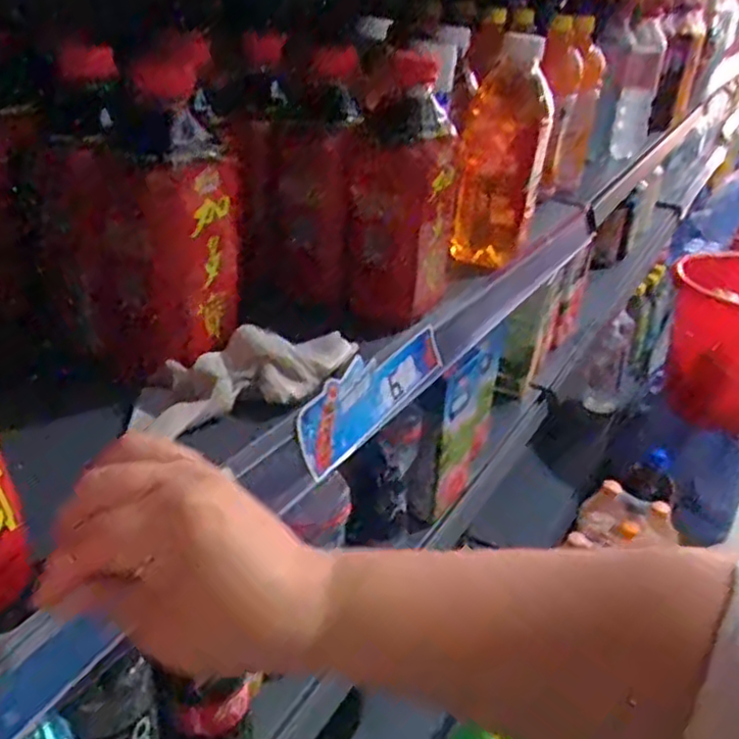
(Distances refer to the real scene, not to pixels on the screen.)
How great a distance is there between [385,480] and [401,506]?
45 millimetres

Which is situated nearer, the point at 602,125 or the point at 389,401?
the point at 389,401

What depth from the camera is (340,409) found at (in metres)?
0.52

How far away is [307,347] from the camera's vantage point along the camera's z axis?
1.750ft

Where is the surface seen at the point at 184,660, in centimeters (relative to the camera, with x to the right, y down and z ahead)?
(-7.9, 12.4, 31.3)

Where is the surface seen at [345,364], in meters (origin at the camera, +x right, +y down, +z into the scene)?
(-0.018, -0.003, 0.535)

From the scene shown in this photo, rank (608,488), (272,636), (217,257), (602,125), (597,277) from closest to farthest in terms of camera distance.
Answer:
(272,636), (217,257), (602,125), (608,488), (597,277)

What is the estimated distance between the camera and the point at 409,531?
0.86 m

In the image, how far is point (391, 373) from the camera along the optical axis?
58.0cm

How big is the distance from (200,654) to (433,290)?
389 mm

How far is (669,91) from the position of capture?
121.2 centimetres

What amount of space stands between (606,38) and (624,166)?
214 millimetres

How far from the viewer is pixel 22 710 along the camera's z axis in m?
0.32

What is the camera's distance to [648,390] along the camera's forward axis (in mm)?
1884

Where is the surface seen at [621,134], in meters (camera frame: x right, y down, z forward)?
(0.401, -0.375, 1.168)

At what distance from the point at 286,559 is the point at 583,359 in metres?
1.51

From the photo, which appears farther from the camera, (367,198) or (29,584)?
(367,198)

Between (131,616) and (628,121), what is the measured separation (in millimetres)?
1098

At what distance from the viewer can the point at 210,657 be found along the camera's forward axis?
31.5cm

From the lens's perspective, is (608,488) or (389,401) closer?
(389,401)

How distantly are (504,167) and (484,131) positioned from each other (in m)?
0.04

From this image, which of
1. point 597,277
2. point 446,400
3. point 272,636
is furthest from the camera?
point 597,277

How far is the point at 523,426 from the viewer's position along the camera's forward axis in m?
1.20
